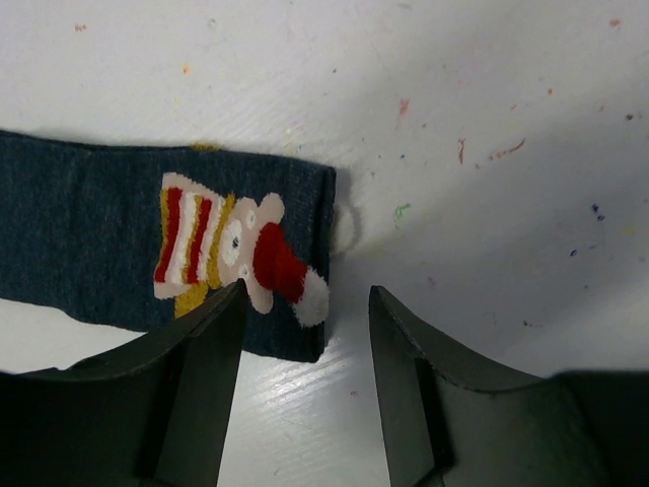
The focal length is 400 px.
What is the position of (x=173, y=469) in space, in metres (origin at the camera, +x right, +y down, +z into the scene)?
(-0.031, 0.046, 0.081)

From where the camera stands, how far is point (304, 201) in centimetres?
14.3

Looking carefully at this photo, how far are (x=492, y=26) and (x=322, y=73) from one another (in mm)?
63

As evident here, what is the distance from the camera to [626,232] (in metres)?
0.14

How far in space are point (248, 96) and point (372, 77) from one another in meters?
0.05

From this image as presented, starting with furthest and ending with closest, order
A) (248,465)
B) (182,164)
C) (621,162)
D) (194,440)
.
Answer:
(248,465)
(182,164)
(621,162)
(194,440)

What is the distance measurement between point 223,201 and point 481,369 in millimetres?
120

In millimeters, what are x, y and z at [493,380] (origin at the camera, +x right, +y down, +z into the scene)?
(28, 22, 65)

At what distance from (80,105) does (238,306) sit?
12.7 centimetres

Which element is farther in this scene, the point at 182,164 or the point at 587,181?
the point at 182,164

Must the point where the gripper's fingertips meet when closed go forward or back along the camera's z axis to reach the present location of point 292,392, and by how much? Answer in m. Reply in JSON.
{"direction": "forward", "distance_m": 0.025}

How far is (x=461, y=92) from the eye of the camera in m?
0.14

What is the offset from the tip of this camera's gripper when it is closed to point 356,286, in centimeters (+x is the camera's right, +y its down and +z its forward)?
(2.0, -0.1, 1.3)

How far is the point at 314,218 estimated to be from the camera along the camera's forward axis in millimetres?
147

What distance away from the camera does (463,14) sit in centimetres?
14.2

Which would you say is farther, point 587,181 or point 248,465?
point 248,465

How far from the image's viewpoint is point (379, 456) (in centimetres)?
17.0

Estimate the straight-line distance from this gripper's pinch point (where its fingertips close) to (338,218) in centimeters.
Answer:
3.3

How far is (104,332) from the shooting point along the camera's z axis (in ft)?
0.63

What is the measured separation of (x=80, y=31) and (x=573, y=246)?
22.4 cm

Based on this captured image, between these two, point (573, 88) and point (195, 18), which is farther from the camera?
point (195, 18)

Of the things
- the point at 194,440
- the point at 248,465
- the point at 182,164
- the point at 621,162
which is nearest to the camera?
the point at 194,440

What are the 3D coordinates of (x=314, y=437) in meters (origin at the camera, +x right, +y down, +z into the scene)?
(-0.004, 0.085, 0.175)

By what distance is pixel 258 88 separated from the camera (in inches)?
6.35

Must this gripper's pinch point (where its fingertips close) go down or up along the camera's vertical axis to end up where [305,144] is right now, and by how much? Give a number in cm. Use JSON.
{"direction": "up", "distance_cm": 5.9}

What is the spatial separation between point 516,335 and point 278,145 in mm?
120

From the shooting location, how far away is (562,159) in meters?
0.14
